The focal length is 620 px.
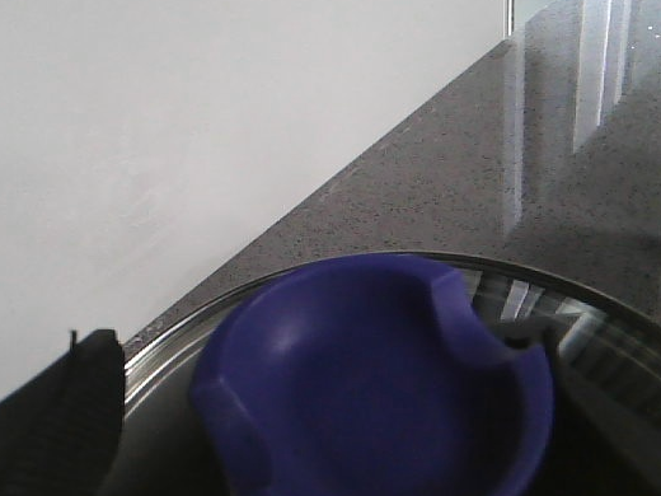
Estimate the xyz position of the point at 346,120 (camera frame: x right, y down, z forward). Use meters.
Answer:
(0.013, -0.107, 0.520)

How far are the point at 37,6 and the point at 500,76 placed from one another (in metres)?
0.455

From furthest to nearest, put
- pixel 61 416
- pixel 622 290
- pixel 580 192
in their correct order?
pixel 580 192, pixel 622 290, pixel 61 416

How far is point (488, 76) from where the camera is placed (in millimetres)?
627

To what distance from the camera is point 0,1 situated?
283 mm

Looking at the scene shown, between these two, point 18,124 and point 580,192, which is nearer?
point 18,124

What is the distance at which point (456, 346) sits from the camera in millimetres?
109

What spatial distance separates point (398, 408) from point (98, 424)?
0.157ft

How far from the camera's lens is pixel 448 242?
0.441 metres

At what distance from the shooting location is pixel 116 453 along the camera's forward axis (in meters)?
0.111

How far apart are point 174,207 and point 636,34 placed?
0.530 metres

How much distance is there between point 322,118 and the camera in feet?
1.622

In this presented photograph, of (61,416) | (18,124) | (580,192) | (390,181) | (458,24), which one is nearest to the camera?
(61,416)

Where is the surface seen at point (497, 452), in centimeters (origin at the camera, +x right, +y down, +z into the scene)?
(2.4, 3.0, 9.6)

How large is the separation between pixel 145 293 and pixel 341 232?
14.6 cm

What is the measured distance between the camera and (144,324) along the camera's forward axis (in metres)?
0.418

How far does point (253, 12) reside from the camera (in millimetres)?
404

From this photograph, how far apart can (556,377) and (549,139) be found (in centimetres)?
46.4

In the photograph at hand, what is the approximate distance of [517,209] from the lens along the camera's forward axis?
18.06 inches

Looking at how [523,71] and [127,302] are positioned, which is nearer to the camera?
[127,302]

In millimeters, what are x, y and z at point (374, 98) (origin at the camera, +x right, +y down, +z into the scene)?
(39, -131, 543)

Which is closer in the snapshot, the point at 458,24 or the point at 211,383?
the point at 211,383
